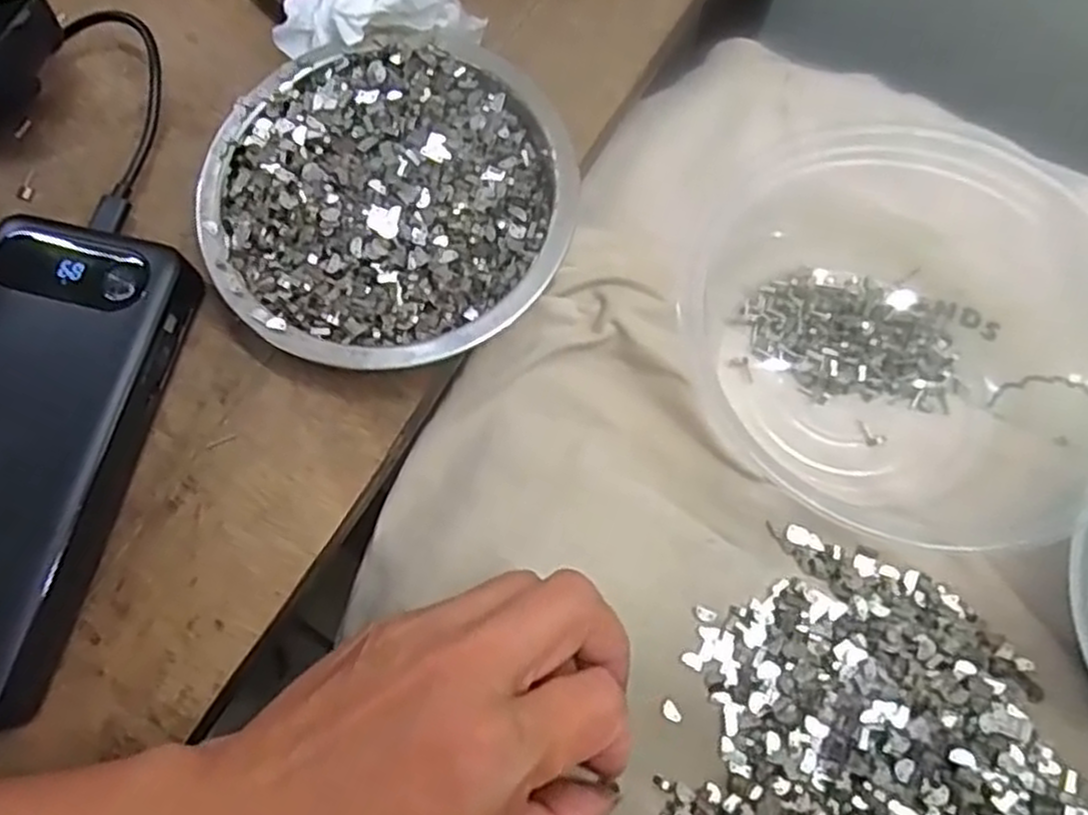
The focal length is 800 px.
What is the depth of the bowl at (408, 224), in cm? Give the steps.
Edge pixels: (195, 203), (576, 203)
True span ≈ 13.1 cm
Apparent span = 576 − 195 = 381 px
Distance = focal length × true span ÷ apparent span = 800 × 13.1 ÷ 381 = 27.5 cm
